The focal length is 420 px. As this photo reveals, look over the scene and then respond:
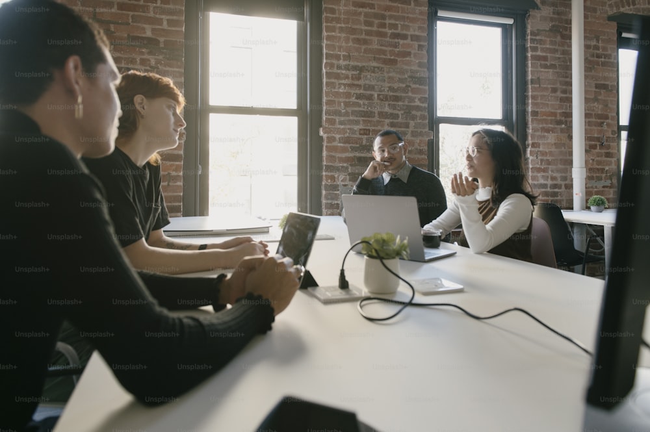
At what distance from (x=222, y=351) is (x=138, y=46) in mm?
3337

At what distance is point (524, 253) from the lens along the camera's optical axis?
2.09 meters

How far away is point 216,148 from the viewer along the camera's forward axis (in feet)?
12.1

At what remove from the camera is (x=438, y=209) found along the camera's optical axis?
123 inches

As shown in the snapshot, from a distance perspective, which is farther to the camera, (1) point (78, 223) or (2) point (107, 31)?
(2) point (107, 31)

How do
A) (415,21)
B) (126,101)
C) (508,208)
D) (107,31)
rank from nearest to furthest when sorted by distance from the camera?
(126,101) → (508,208) → (107,31) → (415,21)

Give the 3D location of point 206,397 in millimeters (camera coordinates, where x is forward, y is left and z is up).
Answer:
(653, 183, -281)

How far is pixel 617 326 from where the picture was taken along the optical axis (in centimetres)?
38

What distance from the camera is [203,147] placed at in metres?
3.66

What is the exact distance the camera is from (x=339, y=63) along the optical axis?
3773mm

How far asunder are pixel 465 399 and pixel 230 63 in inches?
143

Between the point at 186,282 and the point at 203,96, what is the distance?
2.92m

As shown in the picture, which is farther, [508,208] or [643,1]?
[643,1]

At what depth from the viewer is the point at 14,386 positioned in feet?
2.22

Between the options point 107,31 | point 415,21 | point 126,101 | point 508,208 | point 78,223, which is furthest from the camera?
point 415,21

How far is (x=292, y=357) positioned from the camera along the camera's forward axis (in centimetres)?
79

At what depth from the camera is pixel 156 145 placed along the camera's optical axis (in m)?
1.82

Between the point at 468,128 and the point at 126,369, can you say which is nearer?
the point at 126,369

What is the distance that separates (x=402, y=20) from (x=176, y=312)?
3684 millimetres

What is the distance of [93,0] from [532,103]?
4059 mm

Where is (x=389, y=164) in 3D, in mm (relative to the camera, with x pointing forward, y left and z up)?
(3221, -487, 391)

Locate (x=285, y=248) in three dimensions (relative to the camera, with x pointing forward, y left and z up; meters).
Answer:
(1.34, 0.12, -0.10)

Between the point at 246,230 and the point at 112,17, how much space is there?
2.20 m
